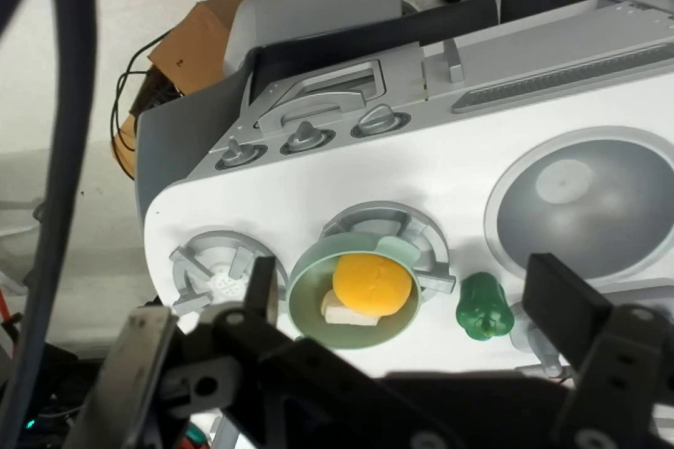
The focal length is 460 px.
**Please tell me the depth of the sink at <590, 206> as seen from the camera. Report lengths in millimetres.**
411 millimetres.

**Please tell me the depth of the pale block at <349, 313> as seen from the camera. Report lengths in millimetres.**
415 millimetres.

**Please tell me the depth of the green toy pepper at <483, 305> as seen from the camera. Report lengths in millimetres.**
410 millimetres.

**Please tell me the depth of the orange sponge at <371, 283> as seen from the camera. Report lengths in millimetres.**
378 millimetres.

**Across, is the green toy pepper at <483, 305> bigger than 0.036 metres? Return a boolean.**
True

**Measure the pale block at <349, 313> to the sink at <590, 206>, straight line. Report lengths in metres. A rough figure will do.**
0.24 metres.

